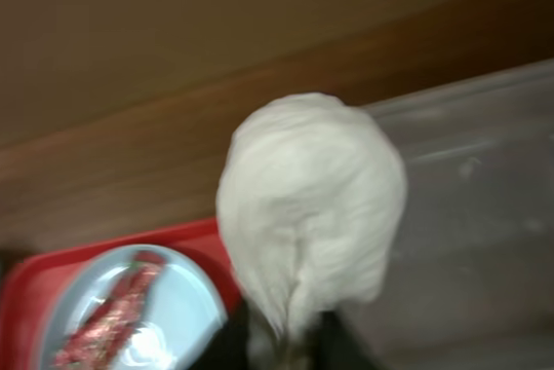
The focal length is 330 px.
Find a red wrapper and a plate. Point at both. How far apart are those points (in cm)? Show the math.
Red wrapper: at (93, 345), depth ≈ 30.1 cm
Plate: at (185, 315), depth ≈ 30.0 cm
Gap across the image ≈ 8.9 cm
Depth gap = 30.1 - 30.0 = 0.1 cm
Distance = √(gap across the image² + depth gap²) = √(8.9² + 0.1²) = 8.9 cm
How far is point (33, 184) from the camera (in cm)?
39.2
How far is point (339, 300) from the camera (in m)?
0.087
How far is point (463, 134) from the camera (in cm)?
27.0
